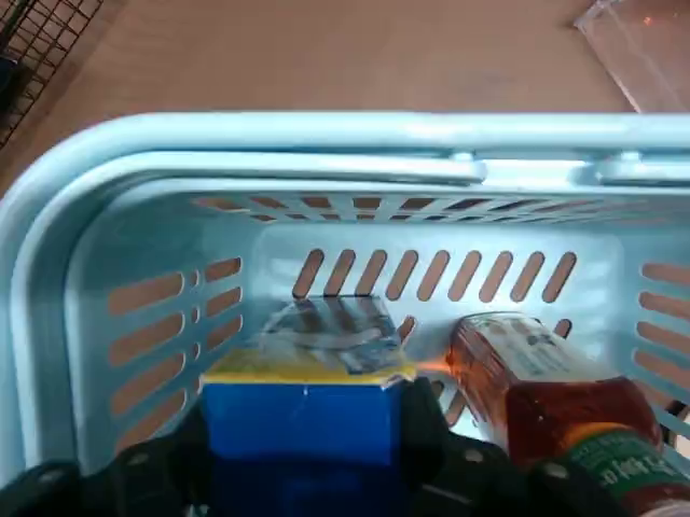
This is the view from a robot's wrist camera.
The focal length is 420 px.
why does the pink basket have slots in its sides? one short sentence the basket is actually light blue, not pink, and i can't tell why it has slots.
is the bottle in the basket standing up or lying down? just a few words lying down
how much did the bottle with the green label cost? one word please unknown
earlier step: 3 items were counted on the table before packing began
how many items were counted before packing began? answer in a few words 3 items
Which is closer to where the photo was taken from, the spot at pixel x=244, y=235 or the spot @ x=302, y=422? the spot @ x=302, y=422
